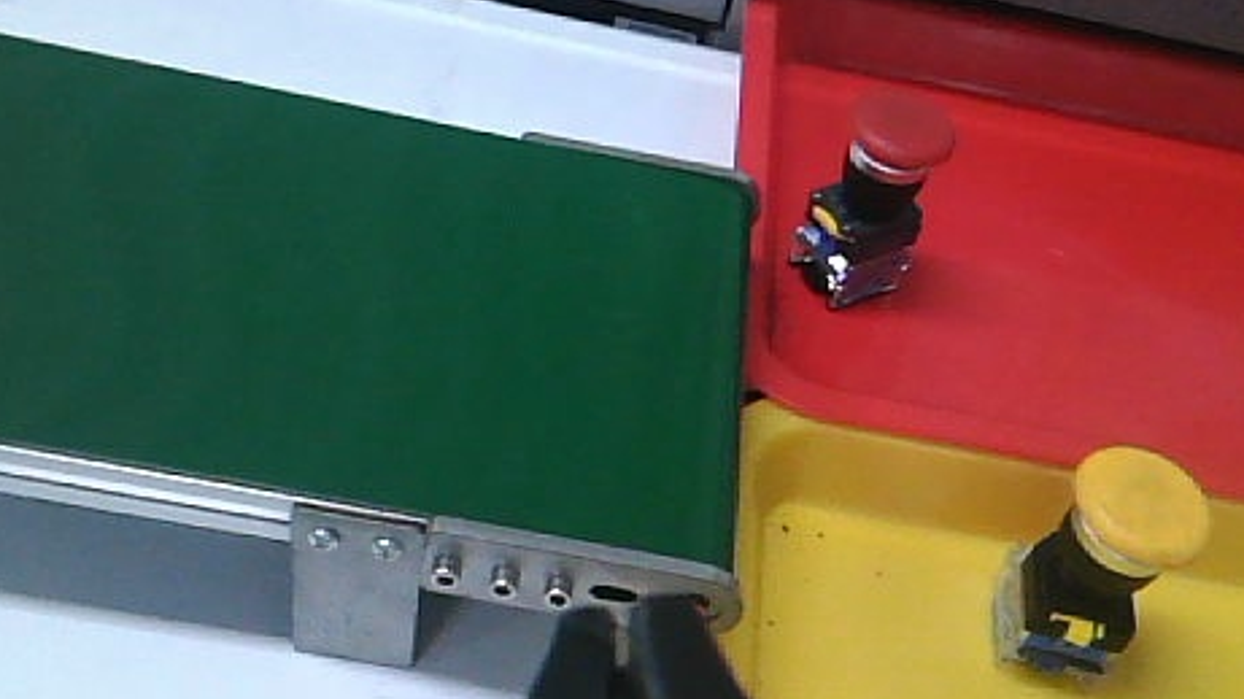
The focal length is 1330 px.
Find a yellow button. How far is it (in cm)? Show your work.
Position in the image: (1137, 500)
Endpoints: (1075, 510), (1207, 510)
Span in the image = 1207 - 1075 = 132 px
Actual span: about 3.6 cm
Depth = focal length * actual span / span in the image = 1330 * 3.6 / 132 = 36.3 cm
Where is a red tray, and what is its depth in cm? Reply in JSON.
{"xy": [1199, 257], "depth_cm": 55.3}
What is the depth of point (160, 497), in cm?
32.9
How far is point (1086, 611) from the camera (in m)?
0.38
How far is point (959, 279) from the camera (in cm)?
52.0
